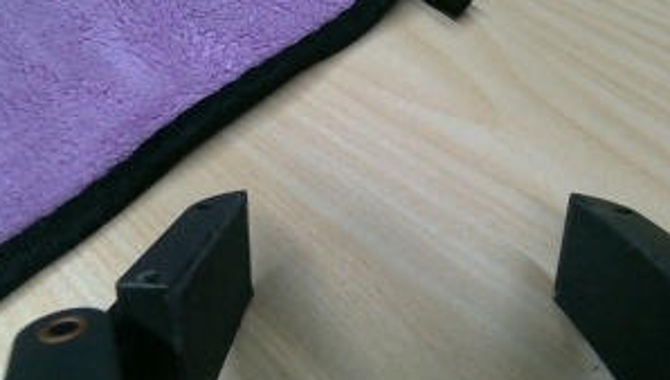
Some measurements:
### Quick sanity check: the spot at x=28, y=342 more than 0.04 m out from the camera? Format: JSON
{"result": true}

### Is it the spot at x=154, y=70 or the spot at x=475, y=230 that's closer to the camera? Format: JSON
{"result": "spot at x=475, y=230"}

### quick q: the spot at x=342, y=88 farther from cam than the spot at x=511, y=372? Format: JSON
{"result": true}

### From the spot at x=154, y=70, how far is the spot at x=511, y=372? [meters] Roughly is fine. Format: JSON
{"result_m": 0.12}

### Report the point-to-point distance between the spot at x=342, y=88 and the spot at x=459, y=73. [meters] Roughly is fine. Format: JSON
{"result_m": 0.03}

